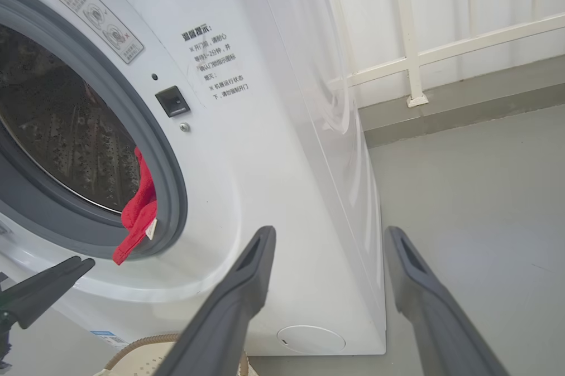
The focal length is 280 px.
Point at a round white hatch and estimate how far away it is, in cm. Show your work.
Location: (310, 340)
Edge pixels: (277, 340), (344, 340)
Apparent size = 344 - 277 = 67 px
Physical size ≈ 9.8 cm
Distance from the camera = focal length · physical size / apparent size = 280 · 9.8 / 67 = 41.0 cm
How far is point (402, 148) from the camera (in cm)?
81.0
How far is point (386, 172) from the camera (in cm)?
75.5
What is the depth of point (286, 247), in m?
0.26
